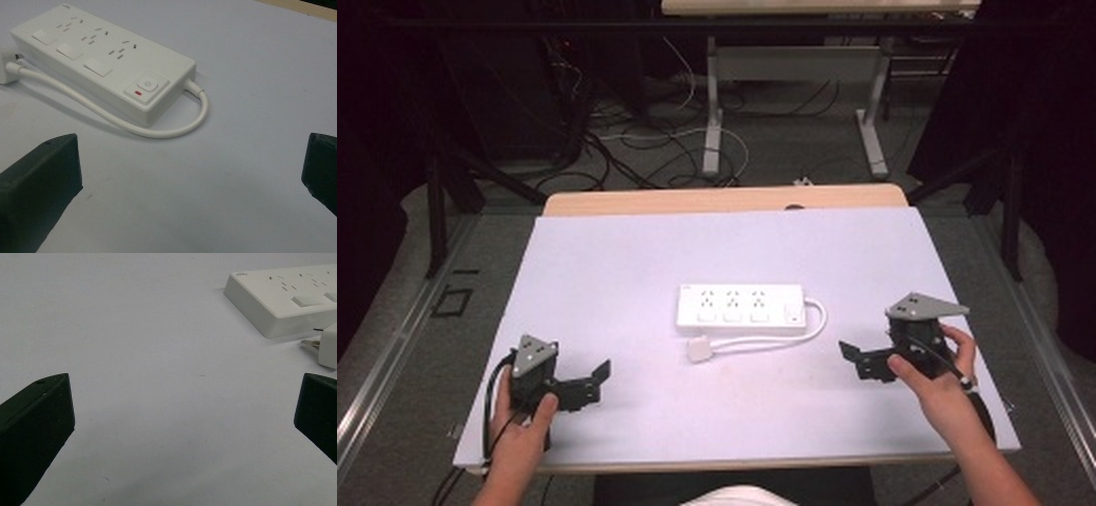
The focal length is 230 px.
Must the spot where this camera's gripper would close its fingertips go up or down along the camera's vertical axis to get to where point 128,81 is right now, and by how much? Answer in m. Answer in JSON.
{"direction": "up", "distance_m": 0.050}

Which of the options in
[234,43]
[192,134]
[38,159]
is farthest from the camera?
[234,43]

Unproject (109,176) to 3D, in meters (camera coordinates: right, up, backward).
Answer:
(-0.050, -0.042, -0.191)

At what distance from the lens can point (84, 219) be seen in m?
0.170

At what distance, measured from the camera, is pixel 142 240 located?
16.3 cm

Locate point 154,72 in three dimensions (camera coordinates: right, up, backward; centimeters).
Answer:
(-1.4, 5.4, -23.0)

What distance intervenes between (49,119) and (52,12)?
16.3cm

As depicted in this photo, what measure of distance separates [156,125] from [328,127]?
0.169 meters

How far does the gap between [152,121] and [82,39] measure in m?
0.134

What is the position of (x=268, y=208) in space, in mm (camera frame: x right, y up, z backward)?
(77, -64, -177)

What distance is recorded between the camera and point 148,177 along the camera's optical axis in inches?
7.50

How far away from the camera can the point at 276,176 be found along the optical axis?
0.192 metres

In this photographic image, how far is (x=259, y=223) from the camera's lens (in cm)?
17.0

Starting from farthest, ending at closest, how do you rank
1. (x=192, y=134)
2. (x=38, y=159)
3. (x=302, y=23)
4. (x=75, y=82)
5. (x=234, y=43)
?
(x=302, y=23) > (x=234, y=43) > (x=75, y=82) > (x=192, y=134) > (x=38, y=159)

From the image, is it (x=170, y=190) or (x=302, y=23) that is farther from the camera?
(x=302, y=23)

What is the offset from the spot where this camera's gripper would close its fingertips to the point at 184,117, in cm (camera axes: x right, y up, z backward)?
(0.7, 1.5, -11.5)

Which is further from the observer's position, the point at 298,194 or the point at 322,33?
the point at 322,33

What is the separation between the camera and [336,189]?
7.5 cm

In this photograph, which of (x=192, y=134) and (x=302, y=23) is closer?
(x=192, y=134)

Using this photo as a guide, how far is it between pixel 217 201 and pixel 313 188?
10.3 centimetres

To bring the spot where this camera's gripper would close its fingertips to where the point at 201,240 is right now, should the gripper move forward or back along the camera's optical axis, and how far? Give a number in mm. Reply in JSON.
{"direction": "forward", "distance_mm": 51}

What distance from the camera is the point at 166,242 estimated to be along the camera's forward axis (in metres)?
0.162

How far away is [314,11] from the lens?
356 mm

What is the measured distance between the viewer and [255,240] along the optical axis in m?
0.164

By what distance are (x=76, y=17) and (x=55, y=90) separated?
0.109 meters

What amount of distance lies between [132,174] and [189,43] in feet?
0.634

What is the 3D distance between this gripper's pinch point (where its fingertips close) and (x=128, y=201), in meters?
0.094
